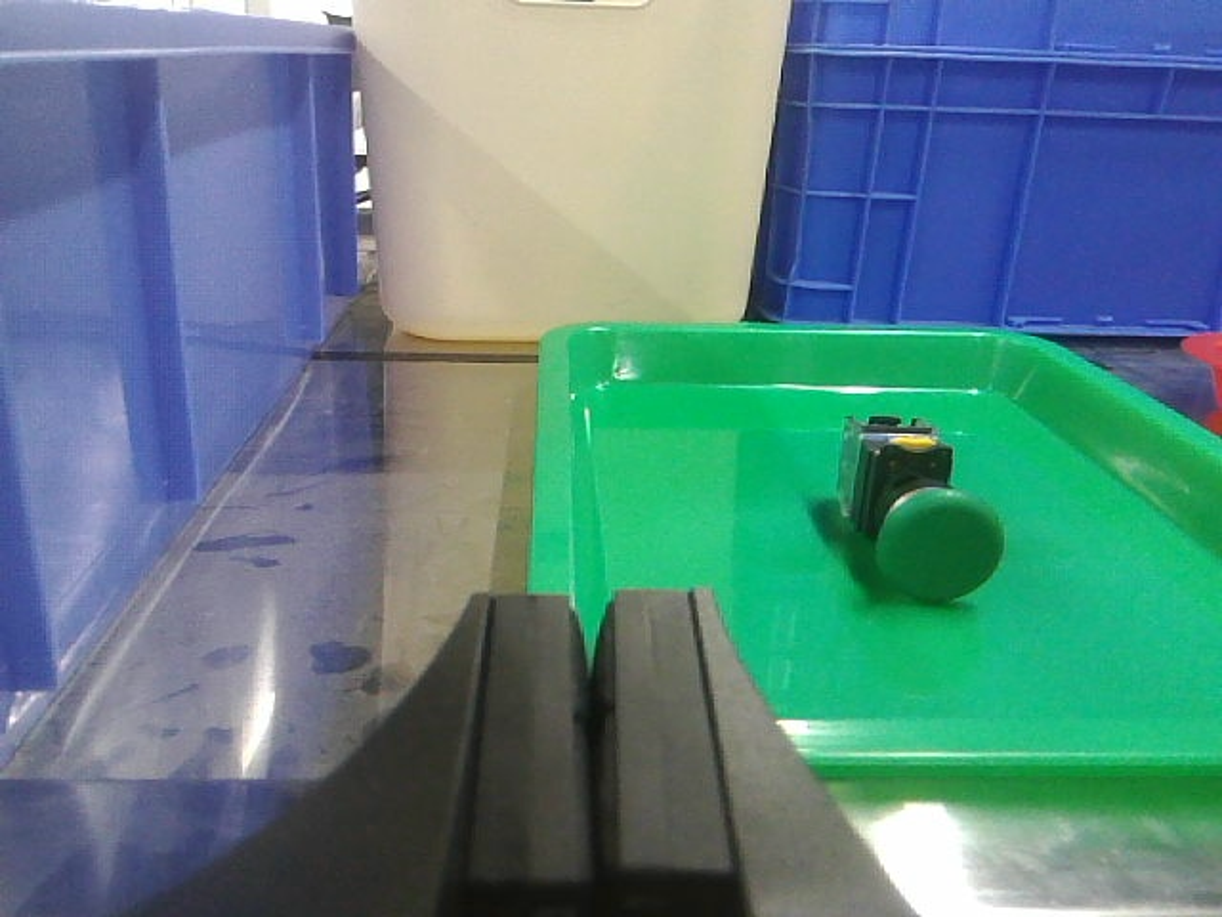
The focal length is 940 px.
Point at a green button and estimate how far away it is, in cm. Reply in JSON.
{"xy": [940, 545], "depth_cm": 28.5}
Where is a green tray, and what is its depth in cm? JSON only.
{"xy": [690, 438], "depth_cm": 42.2}
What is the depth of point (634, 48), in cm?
48.7
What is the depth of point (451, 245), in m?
0.524
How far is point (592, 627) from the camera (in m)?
0.269
